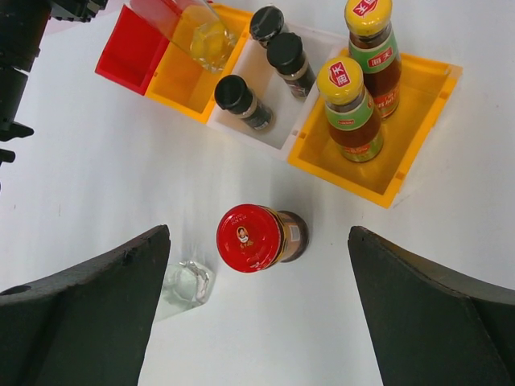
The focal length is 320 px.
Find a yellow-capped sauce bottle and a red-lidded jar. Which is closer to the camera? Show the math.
Yellow-capped sauce bottle: at (372, 43), depth ≈ 24.5 cm
Red-lidded jar: at (258, 236), depth ≈ 29.4 cm
Compare the depths: 24.5 < 29.4
Closer: yellow-capped sauce bottle
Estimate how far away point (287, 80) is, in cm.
37.3
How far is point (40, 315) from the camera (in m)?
0.063
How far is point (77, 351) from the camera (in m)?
0.076
